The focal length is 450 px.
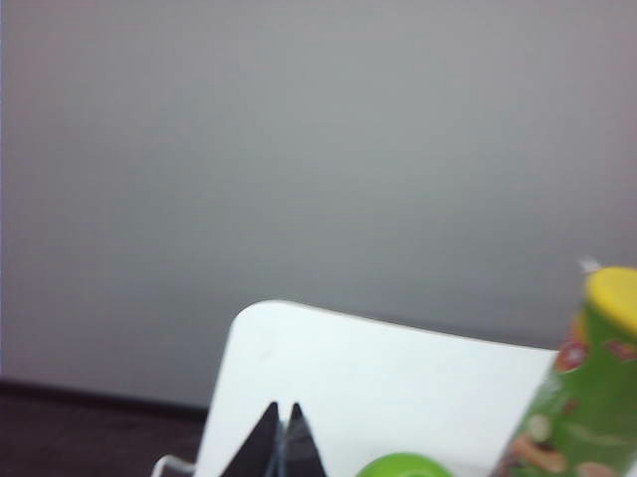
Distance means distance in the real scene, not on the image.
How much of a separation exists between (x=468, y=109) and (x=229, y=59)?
0.375 m

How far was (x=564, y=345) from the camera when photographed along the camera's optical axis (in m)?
0.278

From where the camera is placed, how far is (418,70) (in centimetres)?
68.1

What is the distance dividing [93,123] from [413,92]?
513 mm

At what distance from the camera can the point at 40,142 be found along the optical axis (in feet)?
2.464

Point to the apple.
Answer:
(403,465)

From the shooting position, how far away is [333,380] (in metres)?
0.431

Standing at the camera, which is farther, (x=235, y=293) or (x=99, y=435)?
(x=99, y=435)

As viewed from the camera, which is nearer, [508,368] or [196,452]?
[508,368]

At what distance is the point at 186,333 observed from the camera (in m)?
0.982

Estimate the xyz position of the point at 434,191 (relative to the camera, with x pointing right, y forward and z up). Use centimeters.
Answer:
(18.8, 78.9, 8.5)

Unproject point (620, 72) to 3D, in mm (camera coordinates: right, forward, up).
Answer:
(440, 678, 252)

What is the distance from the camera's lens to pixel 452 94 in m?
0.700

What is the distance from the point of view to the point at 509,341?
96.8 centimetres

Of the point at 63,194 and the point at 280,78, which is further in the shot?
the point at 63,194

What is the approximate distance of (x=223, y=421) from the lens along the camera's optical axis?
371 millimetres

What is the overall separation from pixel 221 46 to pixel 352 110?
0.217 metres

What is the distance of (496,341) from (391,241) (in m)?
0.345

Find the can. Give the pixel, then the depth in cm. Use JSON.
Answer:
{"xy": [587, 389], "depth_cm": 25.3}
